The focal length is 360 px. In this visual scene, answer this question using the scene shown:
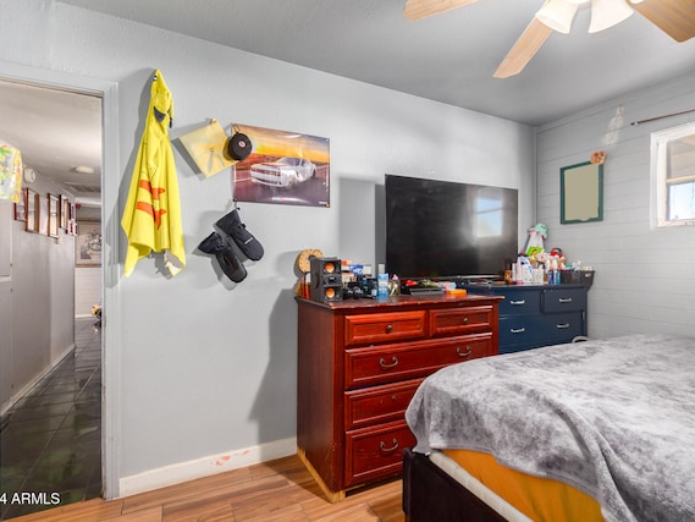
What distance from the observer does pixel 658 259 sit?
2.71 meters

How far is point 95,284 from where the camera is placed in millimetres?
8320

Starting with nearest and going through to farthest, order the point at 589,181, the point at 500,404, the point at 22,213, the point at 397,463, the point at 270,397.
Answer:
1. the point at 500,404
2. the point at 397,463
3. the point at 270,397
4. the point at 589,181
5. the point at 22,213

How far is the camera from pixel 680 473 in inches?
29.2

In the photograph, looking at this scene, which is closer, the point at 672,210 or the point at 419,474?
the point at 419,474

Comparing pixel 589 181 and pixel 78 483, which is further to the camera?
pixel 589 181

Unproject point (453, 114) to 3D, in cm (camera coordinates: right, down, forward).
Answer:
(93, -128, 313)

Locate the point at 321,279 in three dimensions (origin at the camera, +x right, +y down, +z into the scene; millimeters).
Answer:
(-145, 107, 2121)

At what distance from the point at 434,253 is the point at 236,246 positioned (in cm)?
143

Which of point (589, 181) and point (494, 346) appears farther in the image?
point (589, 181)

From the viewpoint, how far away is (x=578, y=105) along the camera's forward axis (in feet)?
10.2

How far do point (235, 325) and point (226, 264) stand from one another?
0.40m

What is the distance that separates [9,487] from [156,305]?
1.28 metres

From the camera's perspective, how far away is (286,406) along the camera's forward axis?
246cm

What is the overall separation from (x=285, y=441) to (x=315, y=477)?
14.5 inches

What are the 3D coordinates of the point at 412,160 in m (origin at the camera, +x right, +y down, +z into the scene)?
(0.53, -0.82, 2.94)

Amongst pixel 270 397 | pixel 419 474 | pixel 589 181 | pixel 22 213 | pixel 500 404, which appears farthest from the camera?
pixel 22 213

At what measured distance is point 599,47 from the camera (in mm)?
2209

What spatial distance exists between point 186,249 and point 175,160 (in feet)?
1.75

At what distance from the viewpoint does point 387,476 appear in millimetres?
2064

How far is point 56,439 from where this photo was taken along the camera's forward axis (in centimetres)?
268

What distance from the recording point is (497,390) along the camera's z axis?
1.22m

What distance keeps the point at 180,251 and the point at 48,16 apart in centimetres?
135
